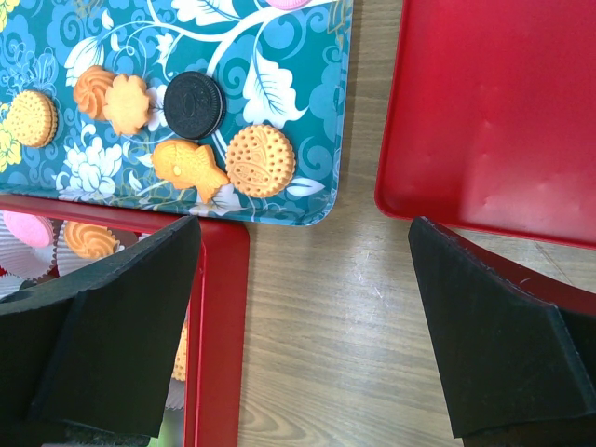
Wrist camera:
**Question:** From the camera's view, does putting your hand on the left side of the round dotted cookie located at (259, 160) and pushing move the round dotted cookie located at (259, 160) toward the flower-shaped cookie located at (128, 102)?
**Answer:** no

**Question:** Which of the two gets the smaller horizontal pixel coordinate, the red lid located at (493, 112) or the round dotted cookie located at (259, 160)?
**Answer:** the round dotted cookie

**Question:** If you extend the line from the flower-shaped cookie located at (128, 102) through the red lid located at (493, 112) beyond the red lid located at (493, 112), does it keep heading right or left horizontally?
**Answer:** right

